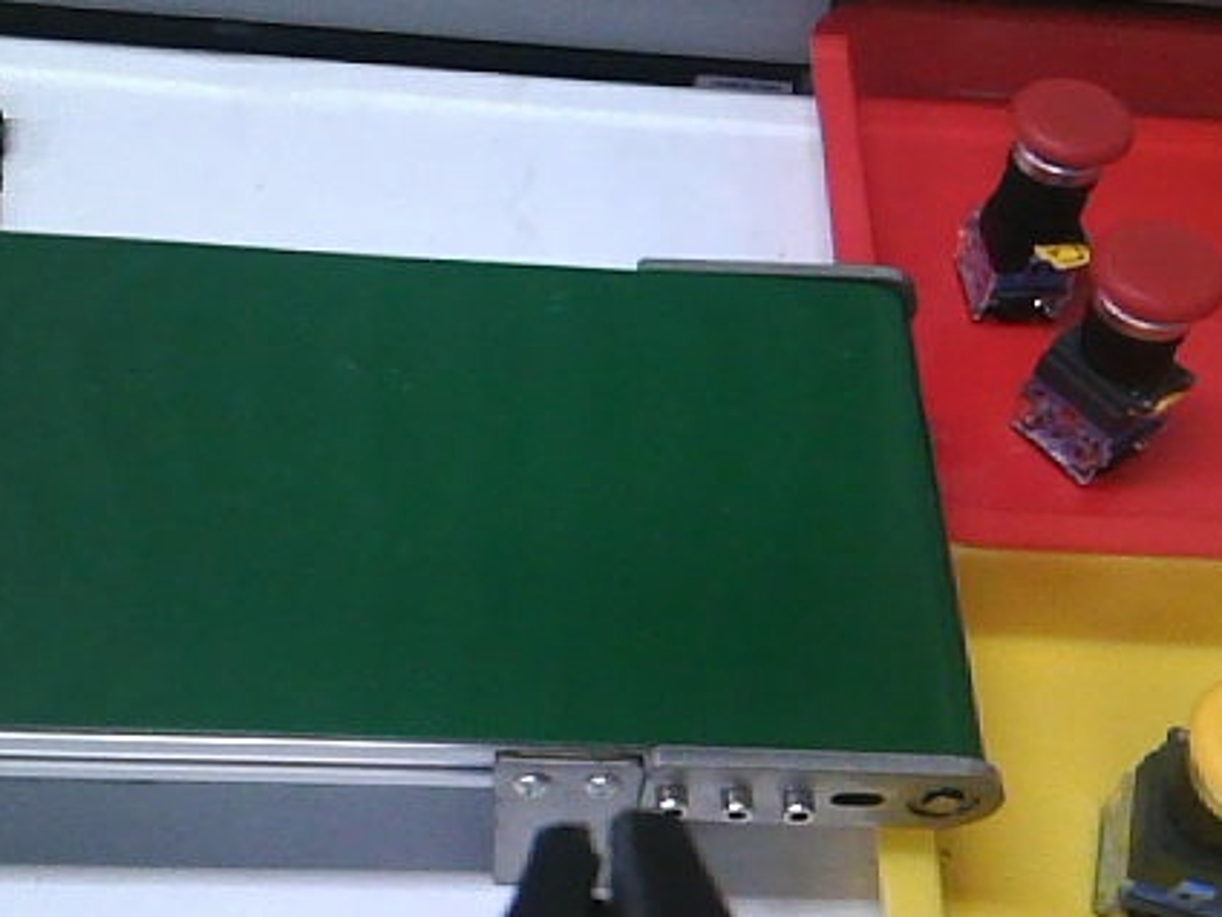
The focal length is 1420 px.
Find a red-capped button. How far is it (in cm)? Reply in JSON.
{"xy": [1070, 122], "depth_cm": 43.8}
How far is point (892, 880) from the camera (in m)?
0.339
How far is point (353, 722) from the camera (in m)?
0.313
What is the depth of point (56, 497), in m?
0.342
